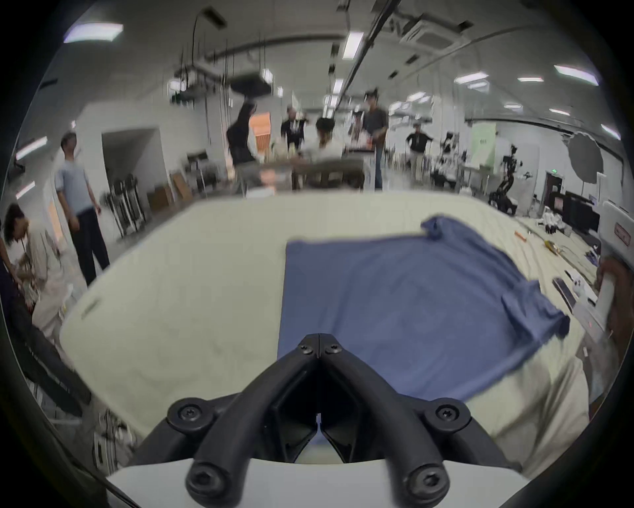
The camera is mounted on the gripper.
Prompt: How much distance lies between the point at [336, 187] and the point at [350, 282], point to point? [meters]
Response: 1.52 m

Prompt: What's the range from the camera to the point at [160, 208]? [meters]
Response: 3.92 m

Prompt: Depth reading at the point at [203, 161]? [meters]
Response: 4.77 m

Prompt: Which lies at a shorter distance from the camera: the point at [336, 187] or the point at [454, 240]?
Response: the point at [454, 240]

Prompt: Report the depth value at the point at [350, 282]. [meters]
Response: 0.37 m

